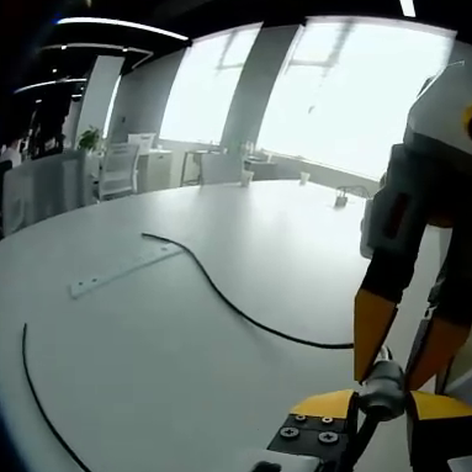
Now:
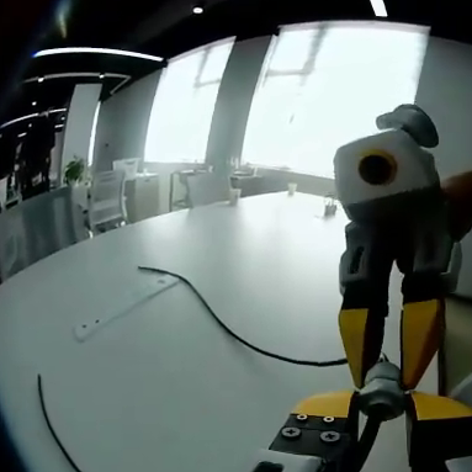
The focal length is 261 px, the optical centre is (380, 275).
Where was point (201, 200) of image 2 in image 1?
[213, 178]
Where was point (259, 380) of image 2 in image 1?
[256, 355]
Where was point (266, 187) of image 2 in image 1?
[279, 174]
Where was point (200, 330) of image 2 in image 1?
[200, 301]
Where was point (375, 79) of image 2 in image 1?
[397, 78]
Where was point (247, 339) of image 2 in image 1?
[247, 314]
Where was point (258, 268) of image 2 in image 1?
[265, 248]
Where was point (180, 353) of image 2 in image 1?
[177, 321]
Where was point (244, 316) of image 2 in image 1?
[247, 291]
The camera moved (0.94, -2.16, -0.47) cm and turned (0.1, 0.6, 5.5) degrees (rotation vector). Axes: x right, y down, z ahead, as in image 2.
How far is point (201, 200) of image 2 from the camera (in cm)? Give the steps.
Match in image 1: (213, 178)
Lens distortion: too large to triangulate
Depth by eye ≈ 116.9 cm
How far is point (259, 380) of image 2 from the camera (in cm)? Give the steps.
Match in image 1: (256, 355)
Lens distortion: too large to triangulate
Depth by eye ≈ 31.2 cm
